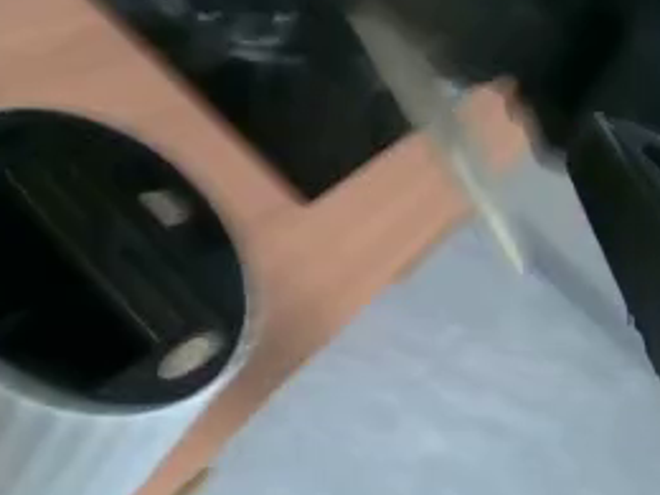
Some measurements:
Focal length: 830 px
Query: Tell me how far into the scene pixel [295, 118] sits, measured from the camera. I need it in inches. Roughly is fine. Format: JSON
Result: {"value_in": 27}
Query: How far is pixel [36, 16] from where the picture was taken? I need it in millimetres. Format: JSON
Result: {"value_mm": 684}
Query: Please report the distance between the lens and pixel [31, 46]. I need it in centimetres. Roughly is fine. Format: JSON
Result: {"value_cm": 66}
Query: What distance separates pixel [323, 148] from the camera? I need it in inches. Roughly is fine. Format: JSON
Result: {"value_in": 27}
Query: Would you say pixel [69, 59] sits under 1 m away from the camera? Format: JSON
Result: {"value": true}
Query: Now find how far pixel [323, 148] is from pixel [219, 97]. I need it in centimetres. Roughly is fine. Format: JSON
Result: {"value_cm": 10}
